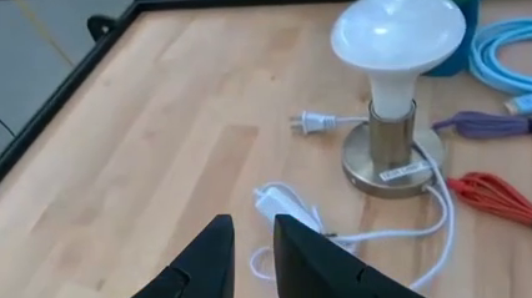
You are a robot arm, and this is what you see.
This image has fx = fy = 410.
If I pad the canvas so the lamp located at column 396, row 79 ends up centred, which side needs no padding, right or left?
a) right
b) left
b
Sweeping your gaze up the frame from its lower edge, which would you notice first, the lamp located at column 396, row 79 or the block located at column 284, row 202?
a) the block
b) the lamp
a
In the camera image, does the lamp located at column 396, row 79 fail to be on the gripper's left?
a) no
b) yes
b
